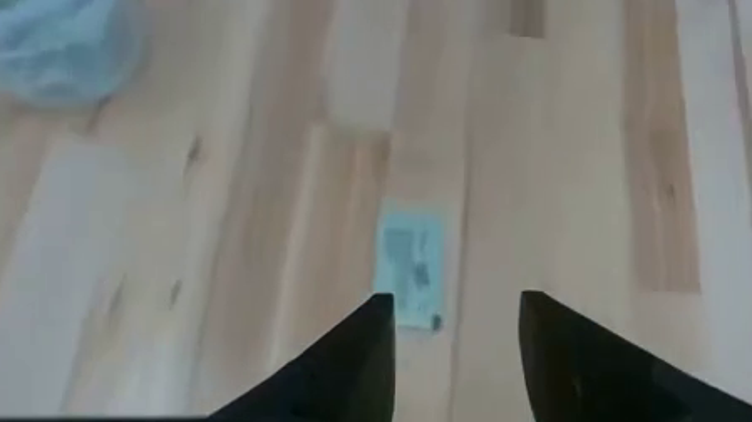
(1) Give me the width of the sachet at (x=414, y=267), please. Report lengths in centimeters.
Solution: Probably around 3.4 cm.
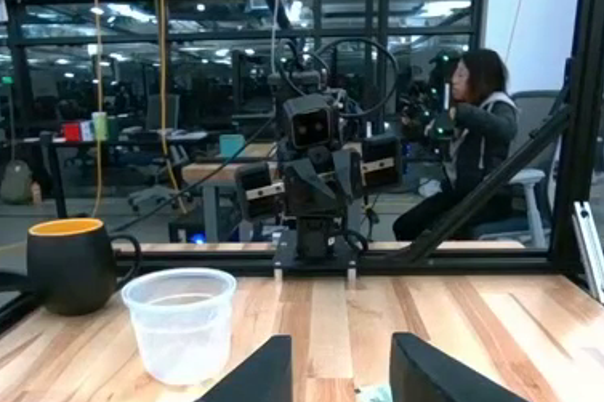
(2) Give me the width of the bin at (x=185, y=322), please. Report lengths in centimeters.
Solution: Probably around 8.8 cm.
